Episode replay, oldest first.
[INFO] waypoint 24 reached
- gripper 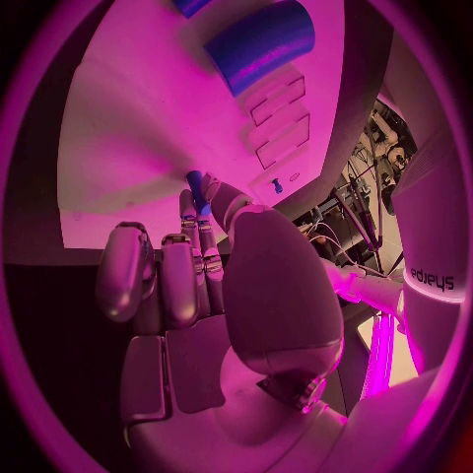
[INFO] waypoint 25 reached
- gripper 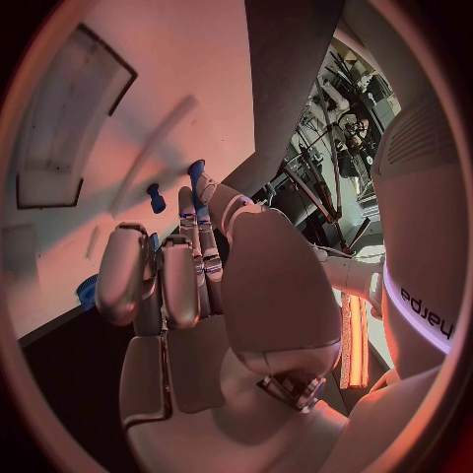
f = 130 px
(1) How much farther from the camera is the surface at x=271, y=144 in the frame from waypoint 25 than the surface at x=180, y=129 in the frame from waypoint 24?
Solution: 149 millimetres
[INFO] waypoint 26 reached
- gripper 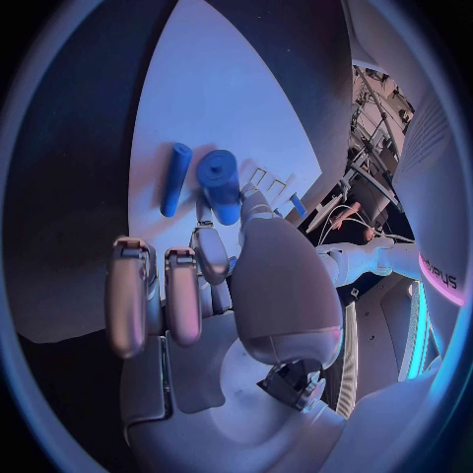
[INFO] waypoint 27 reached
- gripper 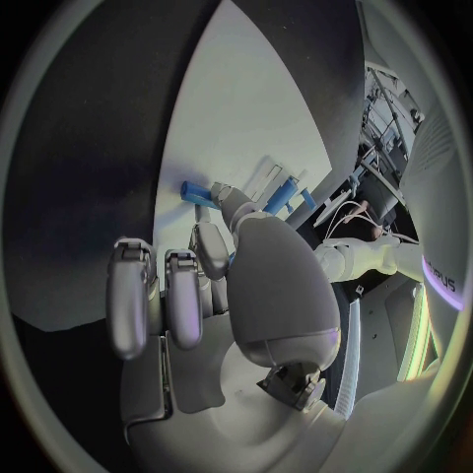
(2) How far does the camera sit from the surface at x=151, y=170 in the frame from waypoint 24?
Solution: 114 millimetres
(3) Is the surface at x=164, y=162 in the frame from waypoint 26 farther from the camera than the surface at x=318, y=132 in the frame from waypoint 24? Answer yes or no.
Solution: No
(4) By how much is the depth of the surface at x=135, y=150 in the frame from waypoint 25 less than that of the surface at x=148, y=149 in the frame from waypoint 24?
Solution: 23 millimetres
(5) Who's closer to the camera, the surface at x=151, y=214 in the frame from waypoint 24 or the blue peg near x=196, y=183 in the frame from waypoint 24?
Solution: The blue peg near x=196, y=183 in the frame from waypoint 24
